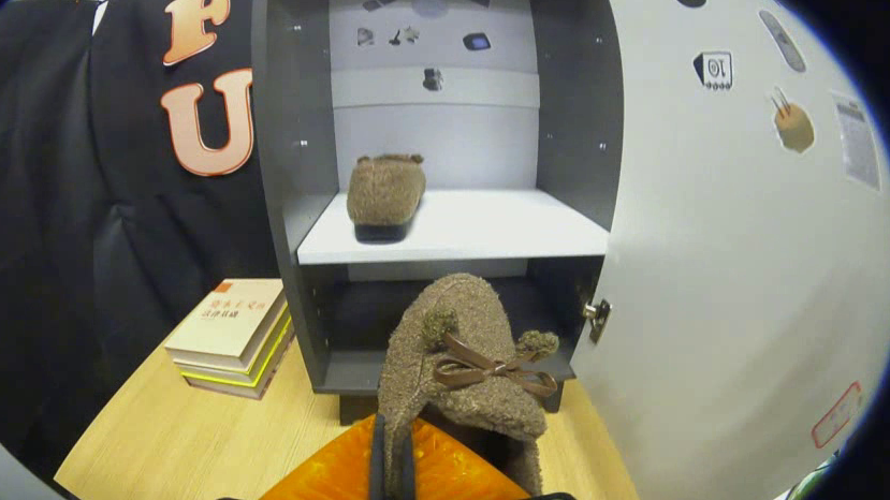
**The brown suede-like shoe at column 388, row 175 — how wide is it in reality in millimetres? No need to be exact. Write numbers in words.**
Seventy millimetres

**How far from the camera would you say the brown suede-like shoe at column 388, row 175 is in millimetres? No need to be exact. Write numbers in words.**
Three hundred seven millimetres

